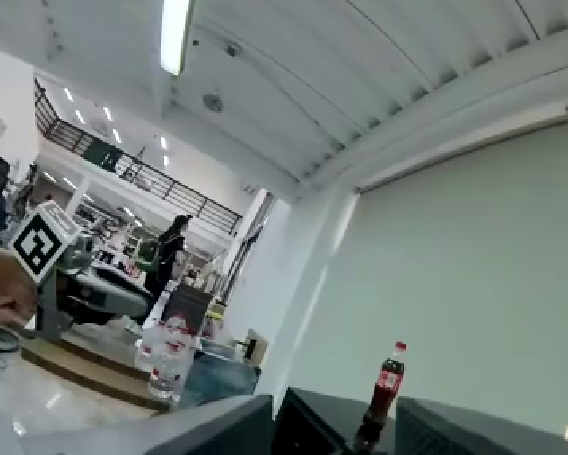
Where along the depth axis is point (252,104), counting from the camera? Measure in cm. Around 237.6 cm
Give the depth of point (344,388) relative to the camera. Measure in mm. Around 1125 mm
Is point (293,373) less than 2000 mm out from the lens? Yes
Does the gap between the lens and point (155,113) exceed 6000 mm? No
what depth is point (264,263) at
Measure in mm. Around 3105 mm
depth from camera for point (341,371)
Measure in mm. Around 1225 mm
